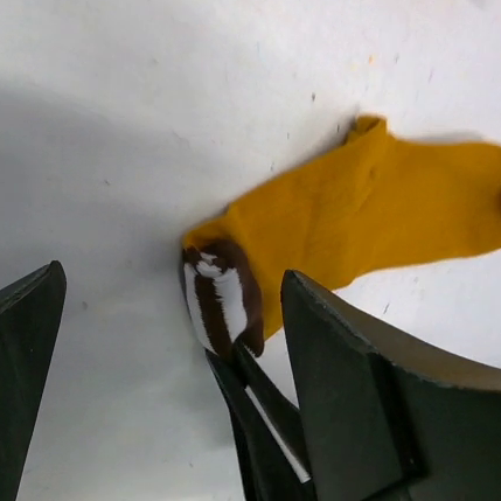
Robot, how far are your fingertips from the mustard sock? Give it in cm. Answer: 17.1cm.
